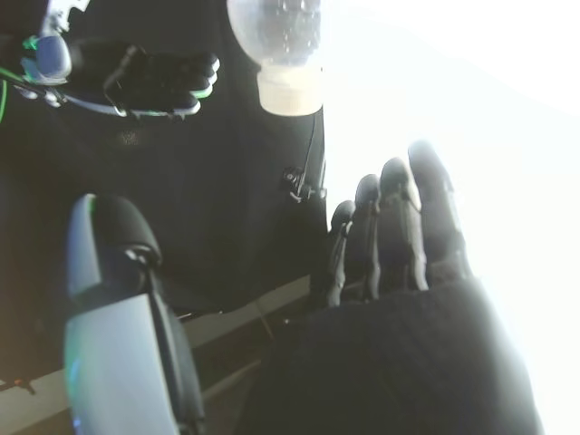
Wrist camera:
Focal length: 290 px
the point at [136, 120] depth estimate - 495 millimeters.
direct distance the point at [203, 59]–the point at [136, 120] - 304 millimeters.
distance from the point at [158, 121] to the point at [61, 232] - 328 millimeters.
